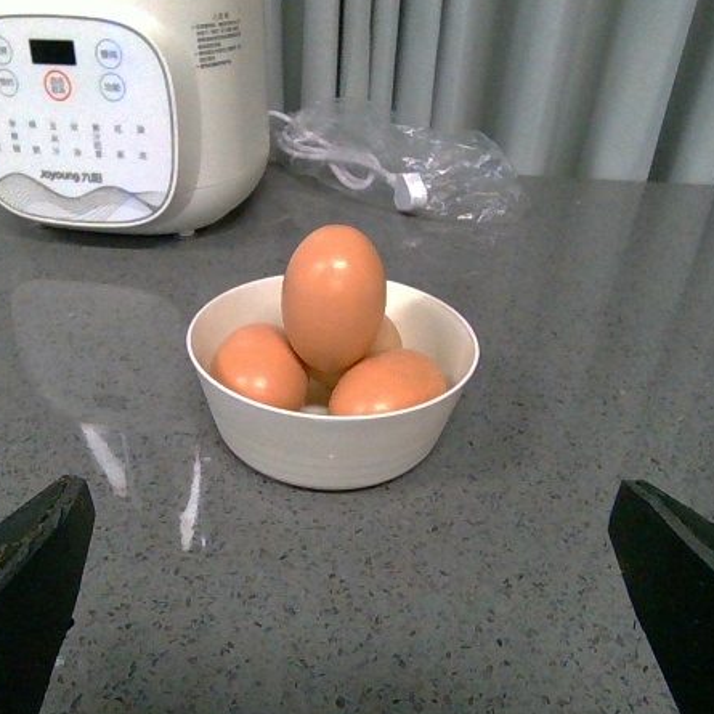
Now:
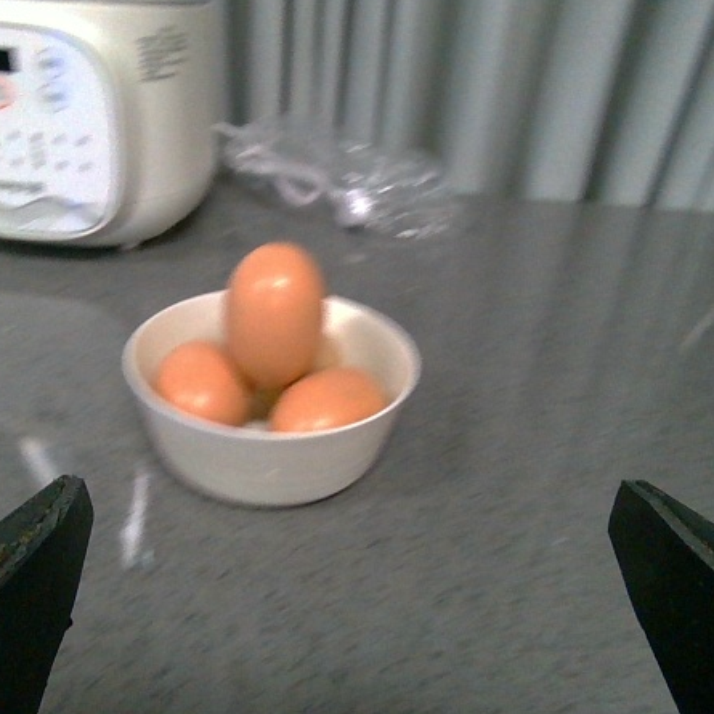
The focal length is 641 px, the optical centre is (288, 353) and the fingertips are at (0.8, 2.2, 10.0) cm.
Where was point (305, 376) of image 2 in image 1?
[365, 359]
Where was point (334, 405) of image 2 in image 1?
[394, 388]
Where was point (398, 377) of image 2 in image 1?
[460, 361]
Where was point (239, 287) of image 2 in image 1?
[297, 270]
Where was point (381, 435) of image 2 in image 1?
[442, 419]
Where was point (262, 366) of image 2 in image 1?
[320, 349]
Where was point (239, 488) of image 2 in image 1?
[299, 471]
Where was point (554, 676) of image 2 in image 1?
[626, 667]
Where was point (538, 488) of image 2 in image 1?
[606, 475]
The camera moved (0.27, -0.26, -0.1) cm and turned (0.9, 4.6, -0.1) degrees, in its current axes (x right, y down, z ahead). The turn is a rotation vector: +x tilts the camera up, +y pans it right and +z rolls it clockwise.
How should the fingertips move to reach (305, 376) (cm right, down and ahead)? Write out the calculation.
Same point in image 1: (365, 359)
Lens distortion: small
With the camera's turn undone = (365, 359) rotated by (-0.9, -4.6, 0.1) degrees = (313, 369)
Parallax in x = 313 - 305 = 8 px, too small to triangulate
Depth by eye ≈ 26.6 cm
Right of the camera = (x - centre x) * depth / focal length = (305 - 288) * 26.6 / 641 = 0.7 cm
Down from the camera = (y - centre y) * depth / focal length = (376 - 353) * 26.6 / 641 = 1.0 cm
From the fingertips = (right, down, depth) - fingertips = (0.7, 1.0, 26.6) - (0.8, 2.2, 10.0) = (-0.1, -1.2, 16.6) cm
Between the fingers? no
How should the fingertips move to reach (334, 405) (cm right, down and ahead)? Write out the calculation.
Same point in image 1: (394, 388)
Lens distortion: small
With the camera's turn undone = (394, 388) rotated by (-0.9, -4.6, 0.1) degrees = (342, 398)
Parallax in x = 342 - 334 = 8 px, too small to triangulate
Depth by eye ≈ 24.4 cm
Right of the camera = (x - centre x) * depth / focal length = (334 - 288) * 24.4 / 641 = 1.8 cm
Down from the camera = (y - centre y) * depth / focal length = (405 - 353) * 24.4 / 641 = 2.0 cm
From the fingertips = (right, down, depth) - fingertips = (1.8, 2.0, 24.4) - (0.8, 2.2, 10.0) = (1.0, -0.2, 14.4) cm
Between the fingers? no
